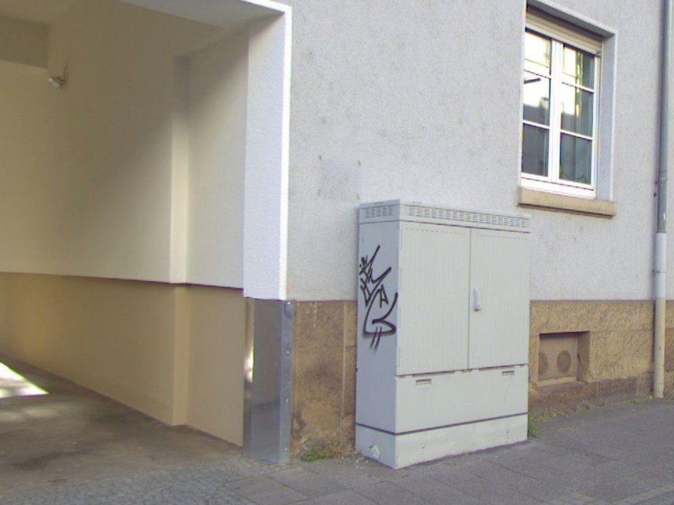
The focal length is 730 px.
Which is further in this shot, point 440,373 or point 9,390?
point 9,390

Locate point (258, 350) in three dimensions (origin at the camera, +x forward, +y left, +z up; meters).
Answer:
(5.29, 0.53, -0.68)

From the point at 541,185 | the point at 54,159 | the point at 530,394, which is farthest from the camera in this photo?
the point at 54,159

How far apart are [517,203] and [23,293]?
297 inches

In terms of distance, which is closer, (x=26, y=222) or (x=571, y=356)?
(x=571, y=356)

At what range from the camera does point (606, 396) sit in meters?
7.29

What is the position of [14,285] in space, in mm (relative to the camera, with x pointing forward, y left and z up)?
(11483, 4589, -488)

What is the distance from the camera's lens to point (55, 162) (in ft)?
31.1

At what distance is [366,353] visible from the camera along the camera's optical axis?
5.41 meters

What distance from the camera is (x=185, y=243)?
6572 millimetres

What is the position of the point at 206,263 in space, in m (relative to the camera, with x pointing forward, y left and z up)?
(6.24, 1.04, -0.09)

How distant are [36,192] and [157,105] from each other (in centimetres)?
404

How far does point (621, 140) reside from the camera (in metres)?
7.48

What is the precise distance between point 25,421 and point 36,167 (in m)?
4.44

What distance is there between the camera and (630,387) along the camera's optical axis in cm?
753

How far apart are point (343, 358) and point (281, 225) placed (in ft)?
3.46

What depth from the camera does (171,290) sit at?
673cm

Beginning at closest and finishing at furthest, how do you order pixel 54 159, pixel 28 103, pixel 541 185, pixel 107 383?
pixel 541 185
pixel 107 383
pixel 54 159
pixel 28 103

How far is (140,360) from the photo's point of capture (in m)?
7.31

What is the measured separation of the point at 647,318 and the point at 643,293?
27 cm

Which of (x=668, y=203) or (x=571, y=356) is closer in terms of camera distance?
(x=571, y=356)

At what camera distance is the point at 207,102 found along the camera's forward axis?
630 centimetres

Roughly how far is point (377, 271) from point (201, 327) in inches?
74.3
